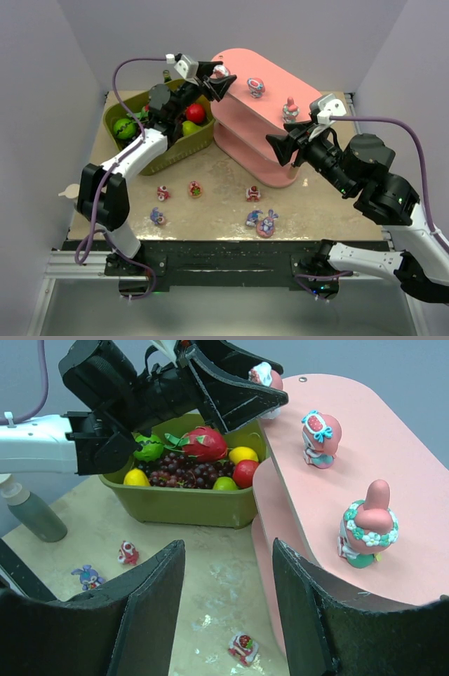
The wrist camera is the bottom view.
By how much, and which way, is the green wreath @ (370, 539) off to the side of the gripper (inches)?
right: 4.1 in

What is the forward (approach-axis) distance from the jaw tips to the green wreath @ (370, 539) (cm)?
approximately 3.2 cm

